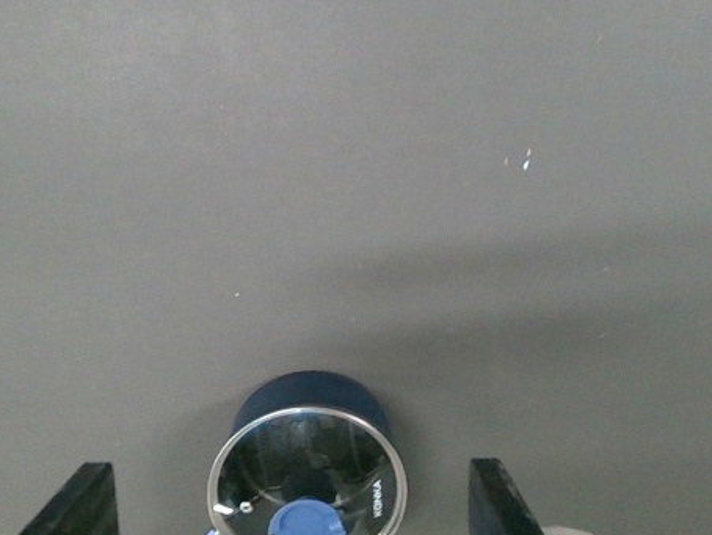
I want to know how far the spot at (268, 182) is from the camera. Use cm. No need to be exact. 54 cm.
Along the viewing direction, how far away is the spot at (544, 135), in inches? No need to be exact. 21 in.
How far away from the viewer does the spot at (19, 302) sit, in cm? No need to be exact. 55 cm.
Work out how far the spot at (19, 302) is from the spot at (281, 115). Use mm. 300 mm.
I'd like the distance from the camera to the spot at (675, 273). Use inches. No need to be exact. 23 in.
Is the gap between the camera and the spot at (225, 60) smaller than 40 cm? No.
